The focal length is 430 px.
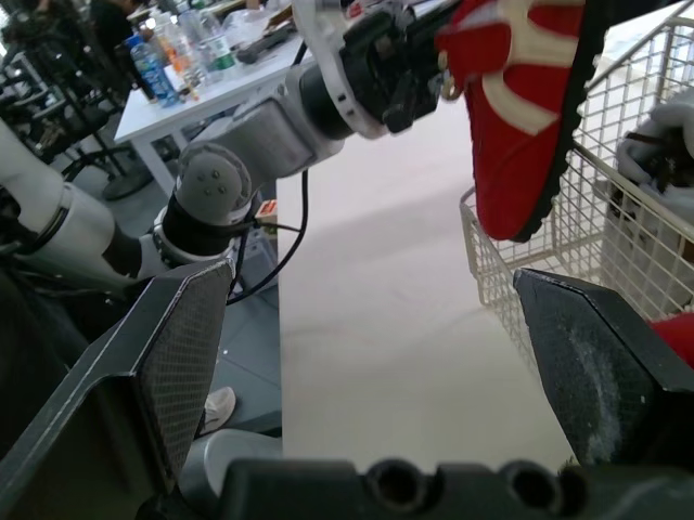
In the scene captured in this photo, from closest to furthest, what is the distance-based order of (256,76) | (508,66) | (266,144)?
(508,66)
(266,144)
(256,76)

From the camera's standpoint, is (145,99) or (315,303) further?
(145,99)

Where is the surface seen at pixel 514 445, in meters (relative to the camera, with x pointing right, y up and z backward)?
(0.106, -0.117, -0.270)

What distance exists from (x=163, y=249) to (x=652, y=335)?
13.42 inches

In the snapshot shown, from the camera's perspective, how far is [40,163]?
0.29 metres

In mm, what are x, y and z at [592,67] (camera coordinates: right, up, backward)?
(92, 72, -157)

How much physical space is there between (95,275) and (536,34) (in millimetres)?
317

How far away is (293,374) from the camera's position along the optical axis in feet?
1.21

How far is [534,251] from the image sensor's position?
36.7 centimetres

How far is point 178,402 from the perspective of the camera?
0.07 metres

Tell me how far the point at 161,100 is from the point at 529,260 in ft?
4.00

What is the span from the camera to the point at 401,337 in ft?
1.18

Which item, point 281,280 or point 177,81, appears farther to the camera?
point 177,81

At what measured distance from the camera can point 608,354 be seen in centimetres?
6.8

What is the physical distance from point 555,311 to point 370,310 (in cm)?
31.1

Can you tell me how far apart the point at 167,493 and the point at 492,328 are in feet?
1.00

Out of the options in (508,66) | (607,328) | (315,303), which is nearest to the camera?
(607,328)

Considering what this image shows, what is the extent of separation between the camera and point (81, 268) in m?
0.31

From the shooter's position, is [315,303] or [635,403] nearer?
[635,403]

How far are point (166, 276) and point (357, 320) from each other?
0.32m

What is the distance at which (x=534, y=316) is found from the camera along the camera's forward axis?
94 mm

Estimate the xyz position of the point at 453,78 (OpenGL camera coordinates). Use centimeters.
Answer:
(4.9, 8.3, -19.3)

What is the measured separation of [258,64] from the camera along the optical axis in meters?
1.22
